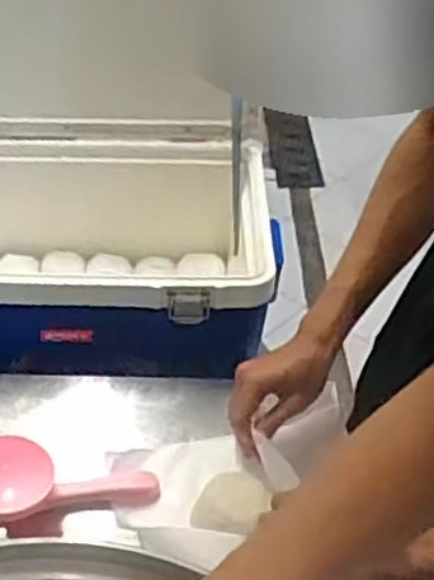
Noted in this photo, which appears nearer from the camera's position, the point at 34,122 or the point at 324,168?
the point at 34,122

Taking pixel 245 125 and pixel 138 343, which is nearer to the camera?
pixel 138 343

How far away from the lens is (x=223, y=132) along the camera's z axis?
1.172 m

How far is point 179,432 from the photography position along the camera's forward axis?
0.923m

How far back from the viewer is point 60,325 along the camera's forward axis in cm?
96.7

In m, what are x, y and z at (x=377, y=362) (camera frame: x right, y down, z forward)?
(0.164, 0.077, 0.850)

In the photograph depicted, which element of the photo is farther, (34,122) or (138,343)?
(34,122)

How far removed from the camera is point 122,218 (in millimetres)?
1286

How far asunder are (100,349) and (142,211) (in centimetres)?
33.3

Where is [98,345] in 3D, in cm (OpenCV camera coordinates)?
(-15.1, 7.1, 100.0)

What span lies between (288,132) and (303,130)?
0.045m

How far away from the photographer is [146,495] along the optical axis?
804 mm

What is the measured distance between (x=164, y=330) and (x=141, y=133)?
0.313 m

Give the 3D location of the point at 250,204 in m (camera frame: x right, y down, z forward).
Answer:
(0.047, -0.124, 1.233)

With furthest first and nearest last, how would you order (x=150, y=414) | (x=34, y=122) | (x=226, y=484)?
(x=34, y=122) > (x=150, y=414) > (x=226, y=484)

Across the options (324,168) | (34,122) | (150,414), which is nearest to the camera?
(150,414)

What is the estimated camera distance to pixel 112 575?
0.549 m

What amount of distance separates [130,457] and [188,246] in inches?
22.21

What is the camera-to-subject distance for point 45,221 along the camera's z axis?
1.272 m

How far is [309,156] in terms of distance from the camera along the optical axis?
8.400 ft

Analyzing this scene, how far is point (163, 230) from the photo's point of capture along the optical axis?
1.314 metres

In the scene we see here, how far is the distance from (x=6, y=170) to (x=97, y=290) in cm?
33.7

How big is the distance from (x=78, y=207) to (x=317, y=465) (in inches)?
23.50
